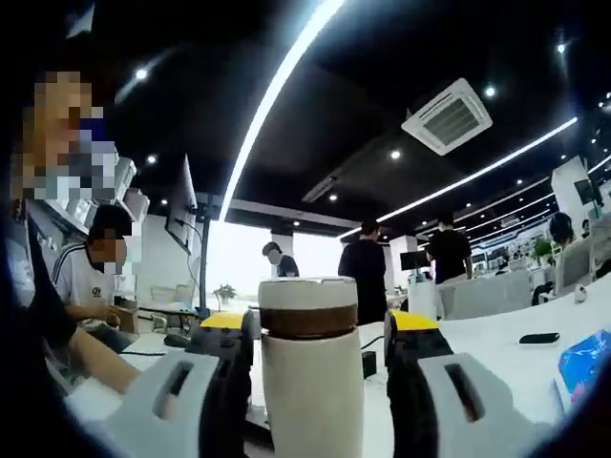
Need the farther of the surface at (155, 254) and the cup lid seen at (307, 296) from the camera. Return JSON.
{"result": "surface at (155, 254)"}
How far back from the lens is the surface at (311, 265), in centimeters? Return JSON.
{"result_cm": 514.3}
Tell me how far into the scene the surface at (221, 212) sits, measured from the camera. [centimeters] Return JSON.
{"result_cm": 370.1}
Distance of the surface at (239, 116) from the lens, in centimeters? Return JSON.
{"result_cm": 210.6}
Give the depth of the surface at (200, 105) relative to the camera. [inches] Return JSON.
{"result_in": 72.1}
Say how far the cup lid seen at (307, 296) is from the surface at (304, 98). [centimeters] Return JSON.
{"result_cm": 236.9}
